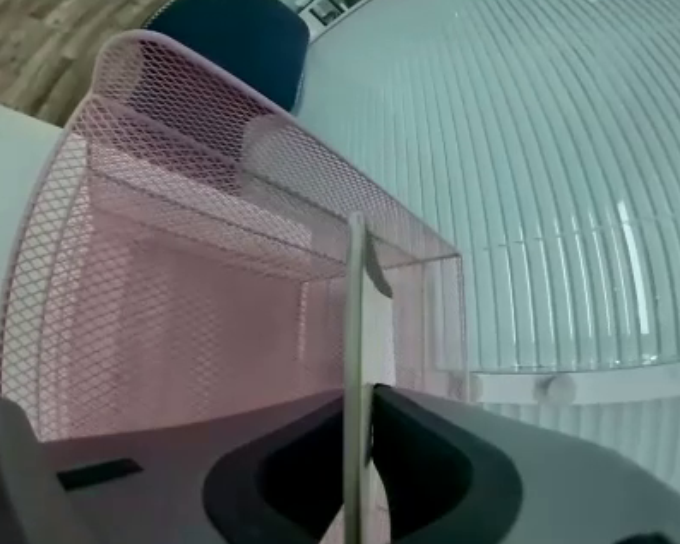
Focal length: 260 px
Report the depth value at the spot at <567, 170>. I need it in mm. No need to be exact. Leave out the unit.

233

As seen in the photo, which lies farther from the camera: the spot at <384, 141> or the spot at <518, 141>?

spot at <384, 141>

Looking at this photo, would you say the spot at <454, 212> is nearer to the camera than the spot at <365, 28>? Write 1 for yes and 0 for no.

1

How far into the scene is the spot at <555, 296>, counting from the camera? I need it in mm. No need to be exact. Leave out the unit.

230

